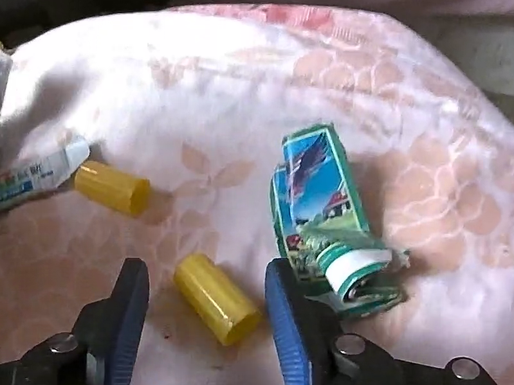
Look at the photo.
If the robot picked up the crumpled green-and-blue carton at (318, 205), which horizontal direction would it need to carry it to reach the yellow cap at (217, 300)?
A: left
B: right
A
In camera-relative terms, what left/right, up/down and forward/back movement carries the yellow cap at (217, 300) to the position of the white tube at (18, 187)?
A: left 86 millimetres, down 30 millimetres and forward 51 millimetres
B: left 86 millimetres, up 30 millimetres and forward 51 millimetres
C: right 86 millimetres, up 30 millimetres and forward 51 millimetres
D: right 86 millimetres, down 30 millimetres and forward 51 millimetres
B
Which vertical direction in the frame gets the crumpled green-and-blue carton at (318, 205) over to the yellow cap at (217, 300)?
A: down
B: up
A
